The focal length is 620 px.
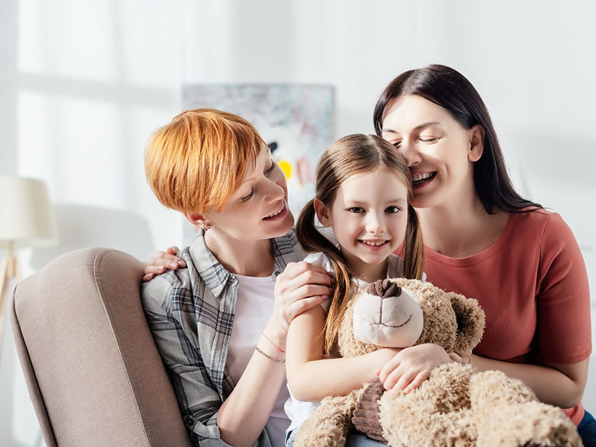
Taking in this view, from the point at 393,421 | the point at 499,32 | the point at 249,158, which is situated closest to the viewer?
the point at 393,421

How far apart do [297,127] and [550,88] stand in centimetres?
147

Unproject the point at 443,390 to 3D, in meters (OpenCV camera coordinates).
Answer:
(0.22, 0.25, 0.94)

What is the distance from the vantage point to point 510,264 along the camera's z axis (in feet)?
5.07

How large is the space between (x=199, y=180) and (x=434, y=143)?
0.54m

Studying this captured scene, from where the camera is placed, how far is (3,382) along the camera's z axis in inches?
140

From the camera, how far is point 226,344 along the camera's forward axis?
1.42 metres

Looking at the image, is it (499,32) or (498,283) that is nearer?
(498,283)

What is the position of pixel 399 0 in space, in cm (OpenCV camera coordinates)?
(59, -130, 363)

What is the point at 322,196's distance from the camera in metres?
1.31

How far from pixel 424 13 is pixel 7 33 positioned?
244 centimetres

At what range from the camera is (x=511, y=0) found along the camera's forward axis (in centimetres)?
359

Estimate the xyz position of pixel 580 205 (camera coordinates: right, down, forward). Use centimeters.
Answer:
(160, -10, 352)

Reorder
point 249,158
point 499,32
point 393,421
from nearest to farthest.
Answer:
point 393,421 → point 249,158 → point 499,32

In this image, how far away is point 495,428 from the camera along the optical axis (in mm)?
804

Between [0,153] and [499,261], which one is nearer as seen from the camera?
[499,261]

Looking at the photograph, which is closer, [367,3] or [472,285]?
[472,285]

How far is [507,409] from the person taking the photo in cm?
81

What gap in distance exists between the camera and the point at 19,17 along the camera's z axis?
364 centimetres

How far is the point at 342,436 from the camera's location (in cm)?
104

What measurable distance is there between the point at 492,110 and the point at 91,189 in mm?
2378

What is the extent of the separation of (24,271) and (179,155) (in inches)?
103

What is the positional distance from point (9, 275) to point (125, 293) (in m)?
2.06
